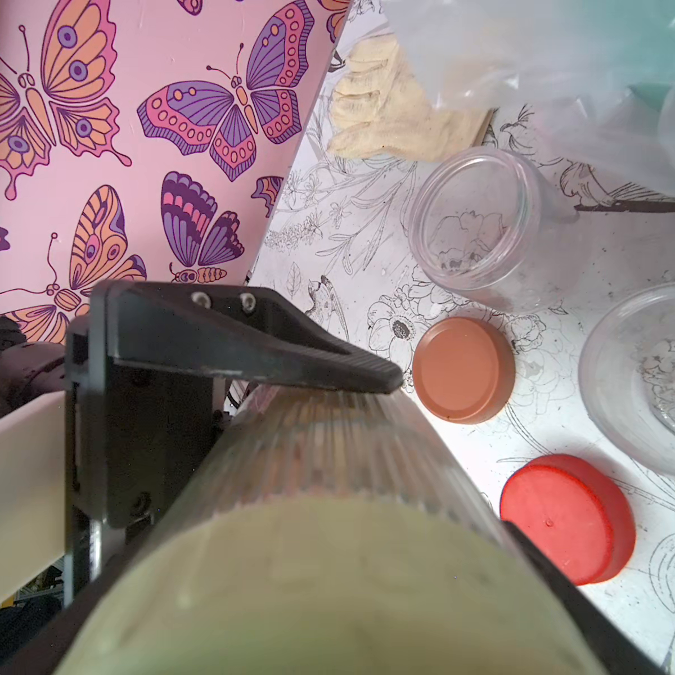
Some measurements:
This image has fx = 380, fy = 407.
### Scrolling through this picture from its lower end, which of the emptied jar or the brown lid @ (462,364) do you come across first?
the brown lid

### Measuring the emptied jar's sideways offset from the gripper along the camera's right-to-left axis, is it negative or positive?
negative

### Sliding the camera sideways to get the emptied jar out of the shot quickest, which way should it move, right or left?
left

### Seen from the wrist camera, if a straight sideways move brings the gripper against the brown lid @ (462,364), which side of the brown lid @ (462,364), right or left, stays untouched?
right

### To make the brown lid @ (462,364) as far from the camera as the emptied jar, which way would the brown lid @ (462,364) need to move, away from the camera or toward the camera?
toward the camera

